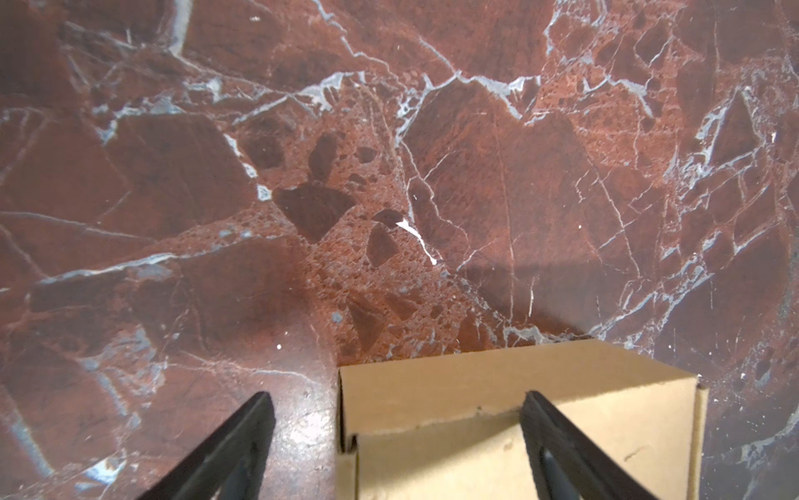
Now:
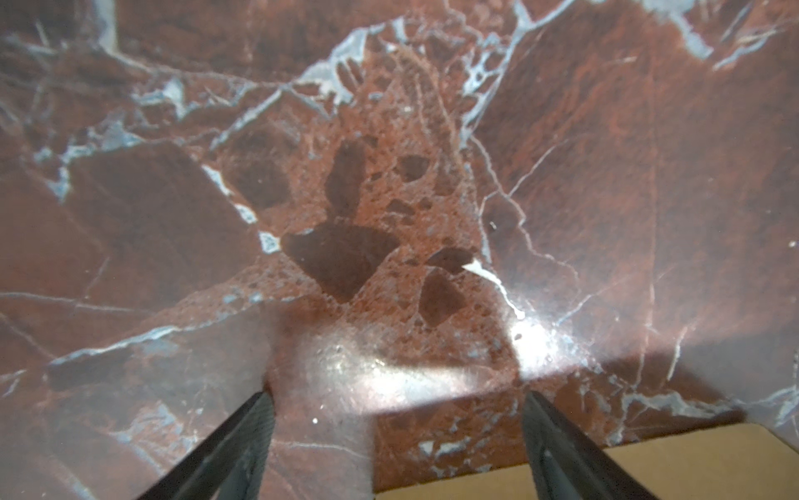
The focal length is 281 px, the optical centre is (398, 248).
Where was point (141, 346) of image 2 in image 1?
[136, 270]
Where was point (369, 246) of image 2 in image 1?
[335, 203]
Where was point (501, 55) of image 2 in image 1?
[417, 100]
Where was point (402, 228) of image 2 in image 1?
[358, 193]
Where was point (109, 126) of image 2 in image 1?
[160, 98]
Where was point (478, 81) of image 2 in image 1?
[405, 111]
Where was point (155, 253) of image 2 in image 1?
[171, 192]
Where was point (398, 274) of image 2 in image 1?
[353, 225]
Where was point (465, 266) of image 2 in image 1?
[397, 223]
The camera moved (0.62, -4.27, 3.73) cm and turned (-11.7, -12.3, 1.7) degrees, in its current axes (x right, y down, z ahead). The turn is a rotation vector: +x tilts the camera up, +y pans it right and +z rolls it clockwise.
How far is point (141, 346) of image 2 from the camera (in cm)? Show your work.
In image 1: (136, 270)
Lens distortion: small
Corrected for the turn = (136, 270) rotated by (11.7, 12.3, -1.7) degrees = (231, 219)
Shift in y = 219 - 346 = -127 px
Pixels from centre = 219 - 248 = -29 px
Depth = (focal length × move down - pixels from centre × move ahead) / shift = (281 × (-4.27) - (-29) × 3.73) / (-127) = (-1199.87 - (-108.17)) / (-127) = -1091.7 / (-127) = 8.6 cm
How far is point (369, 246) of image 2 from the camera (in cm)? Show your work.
In image 1: (335, 203)
Lens distortion: small
Corrected for the turn = (335, 203) rotated by (11.7, 12.3, -1.7) degrees = (393, 144)
Shift in y = 144 - 246 = -102 px
Pixels from centre = 144 - 248 = -104 px
Depth = (focal length × move down - pixels from centre × move ahead) / shift = (281 × (-4.27) - (-104) × 3.73) / (-102) = (-1199.87 - (-387.92)) / (-102) = -811.95 / (-102) = 8.0 cm
